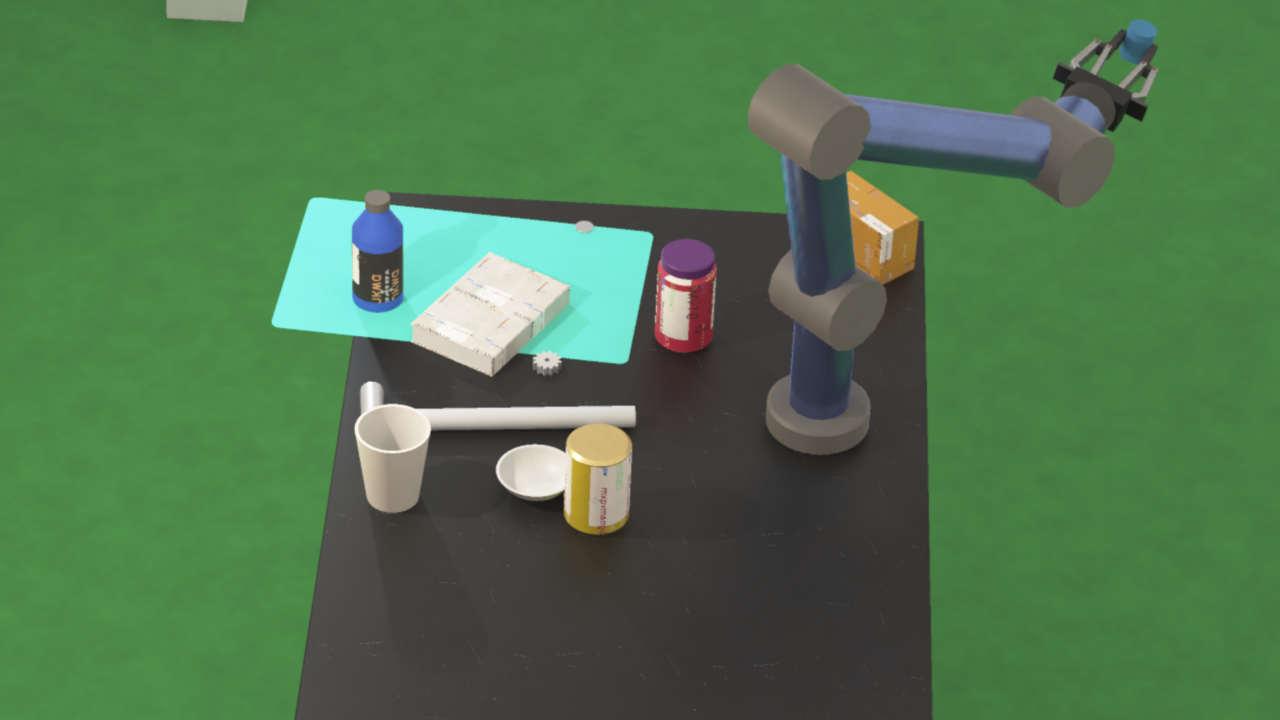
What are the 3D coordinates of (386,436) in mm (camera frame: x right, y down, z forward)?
(-290, 87, 4788)

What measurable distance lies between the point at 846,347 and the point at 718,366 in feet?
0.83

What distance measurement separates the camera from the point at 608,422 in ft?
16.05

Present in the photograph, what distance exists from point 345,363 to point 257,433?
203 mm

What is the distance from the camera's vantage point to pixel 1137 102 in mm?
4873

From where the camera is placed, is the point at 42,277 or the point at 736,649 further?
the point at 42,277

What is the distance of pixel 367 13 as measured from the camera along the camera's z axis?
271.22 inches

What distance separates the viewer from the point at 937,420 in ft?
20.10

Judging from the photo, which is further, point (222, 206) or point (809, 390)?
point (222, 206)

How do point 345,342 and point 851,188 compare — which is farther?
point 345,342

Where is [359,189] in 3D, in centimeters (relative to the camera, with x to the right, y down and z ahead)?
(-43.6, -26.5, 651.3)

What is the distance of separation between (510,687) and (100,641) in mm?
1281

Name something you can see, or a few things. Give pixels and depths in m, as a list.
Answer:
- bottle (377,256): 5.006 m
- bowl (533,472): 4.835 m

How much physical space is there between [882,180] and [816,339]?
1.80 meters

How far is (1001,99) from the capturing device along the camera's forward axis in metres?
6.76

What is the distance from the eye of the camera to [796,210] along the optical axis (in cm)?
467.4

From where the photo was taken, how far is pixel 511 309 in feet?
16.50

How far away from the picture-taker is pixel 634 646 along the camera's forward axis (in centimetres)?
461.8
